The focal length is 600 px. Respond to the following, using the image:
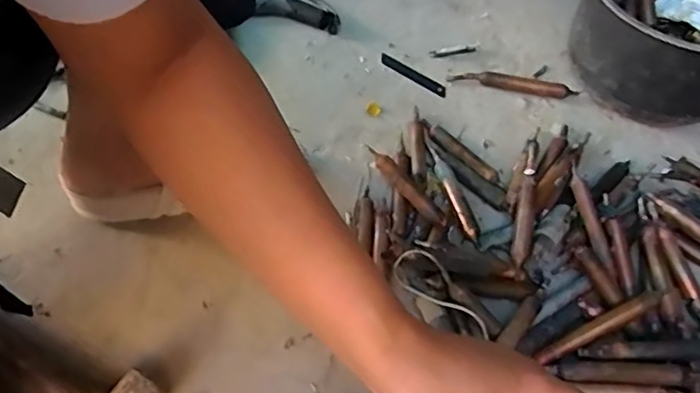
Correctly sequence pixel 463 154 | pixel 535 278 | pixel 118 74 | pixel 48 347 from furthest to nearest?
pixel 463 154 → pixel 535 278 → pixel 48 347 → pixel 118 74

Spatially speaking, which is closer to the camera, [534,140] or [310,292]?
[310,292]

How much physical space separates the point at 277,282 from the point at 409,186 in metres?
0.330

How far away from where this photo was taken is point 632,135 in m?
0.713

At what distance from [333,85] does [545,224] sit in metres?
0.308

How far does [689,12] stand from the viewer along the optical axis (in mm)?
701

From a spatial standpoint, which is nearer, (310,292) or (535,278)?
(310,292)

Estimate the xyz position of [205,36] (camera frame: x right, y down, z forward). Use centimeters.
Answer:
(-8.0, -8.9, 33.0)

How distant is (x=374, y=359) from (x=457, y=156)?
16.25 inches

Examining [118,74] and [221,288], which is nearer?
[118,74]

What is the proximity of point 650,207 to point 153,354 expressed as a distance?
52.0 centimetres

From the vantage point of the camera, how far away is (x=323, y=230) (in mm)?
319

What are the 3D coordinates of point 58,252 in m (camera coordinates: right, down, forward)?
(-0.300, 0.057, 0.616)

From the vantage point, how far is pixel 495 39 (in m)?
0.803

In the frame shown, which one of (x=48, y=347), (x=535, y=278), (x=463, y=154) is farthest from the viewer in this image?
(x=463, y=154)

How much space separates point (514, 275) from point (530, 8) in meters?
0.424

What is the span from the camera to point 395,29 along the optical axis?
0.801 meters

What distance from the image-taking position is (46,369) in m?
0.529

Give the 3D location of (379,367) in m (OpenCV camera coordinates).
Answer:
(0.015, 0.088, 0.308)

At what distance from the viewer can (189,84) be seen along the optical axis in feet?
1.031

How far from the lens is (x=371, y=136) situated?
2.328 ft

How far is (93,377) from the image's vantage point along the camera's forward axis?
53.1cm

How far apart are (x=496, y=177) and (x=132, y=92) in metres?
0.463
